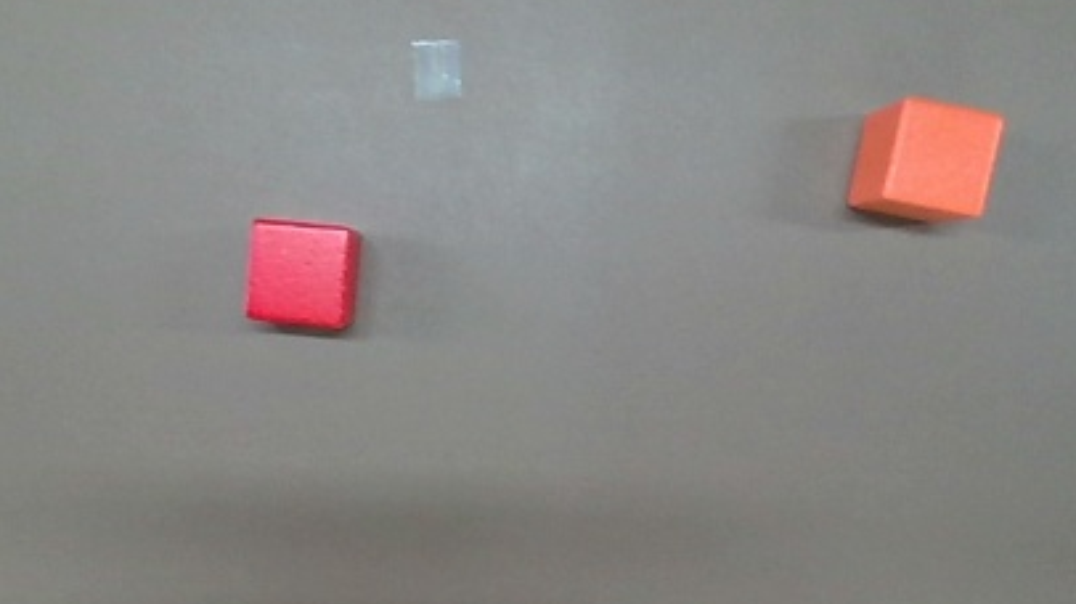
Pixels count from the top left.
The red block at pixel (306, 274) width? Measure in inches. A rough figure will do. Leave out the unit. 2
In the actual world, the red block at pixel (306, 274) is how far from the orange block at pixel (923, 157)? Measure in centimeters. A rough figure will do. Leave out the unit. 30
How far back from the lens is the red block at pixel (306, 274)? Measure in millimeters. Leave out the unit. 502
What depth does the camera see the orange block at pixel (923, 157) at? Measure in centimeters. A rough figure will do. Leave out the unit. 49
